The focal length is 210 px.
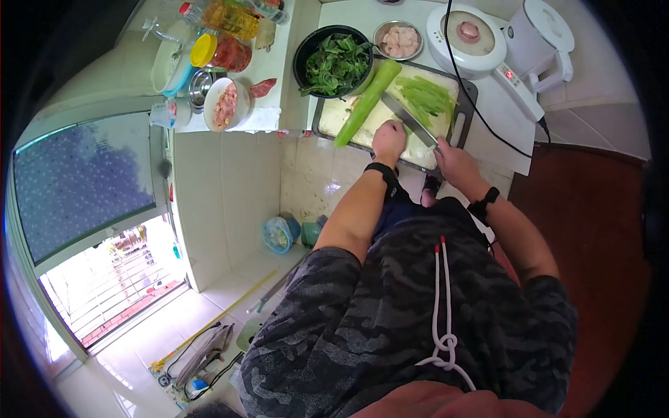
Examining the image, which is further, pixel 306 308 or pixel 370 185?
pixel 370 185

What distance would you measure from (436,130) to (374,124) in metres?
0.169

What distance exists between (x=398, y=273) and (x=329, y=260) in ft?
0.323

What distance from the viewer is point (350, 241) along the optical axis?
32.9cm

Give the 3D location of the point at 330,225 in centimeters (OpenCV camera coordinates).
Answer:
(0.0, 2.1, 35.0)

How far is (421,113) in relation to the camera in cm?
46.6

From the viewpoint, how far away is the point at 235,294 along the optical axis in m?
1.271

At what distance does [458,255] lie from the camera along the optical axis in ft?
0.936

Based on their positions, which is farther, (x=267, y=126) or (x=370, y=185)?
(x=267, y=126)

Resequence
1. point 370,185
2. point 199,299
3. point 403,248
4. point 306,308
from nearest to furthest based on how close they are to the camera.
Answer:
point 306,308
point 403,248
point 370,185
point 199,299

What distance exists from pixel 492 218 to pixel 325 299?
34.2 cm

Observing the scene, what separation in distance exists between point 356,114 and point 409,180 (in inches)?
32.12

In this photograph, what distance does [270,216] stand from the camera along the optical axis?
5.131 ft

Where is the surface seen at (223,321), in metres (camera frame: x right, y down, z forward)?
(-0.547, 0.555, 0.893)

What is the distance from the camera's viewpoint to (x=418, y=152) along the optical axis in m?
0.509

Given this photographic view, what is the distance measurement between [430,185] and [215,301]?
1.485 m

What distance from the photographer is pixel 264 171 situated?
1.392m

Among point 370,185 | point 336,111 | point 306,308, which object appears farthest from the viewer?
point 336,111

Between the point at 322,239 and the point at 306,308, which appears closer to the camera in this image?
the point at 306,308

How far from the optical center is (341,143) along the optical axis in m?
0.558

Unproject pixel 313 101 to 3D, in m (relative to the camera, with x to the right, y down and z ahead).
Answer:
(-0.052, -0.332, 0.578)

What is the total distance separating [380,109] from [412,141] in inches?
4.89

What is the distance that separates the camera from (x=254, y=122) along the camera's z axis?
51.6 cm
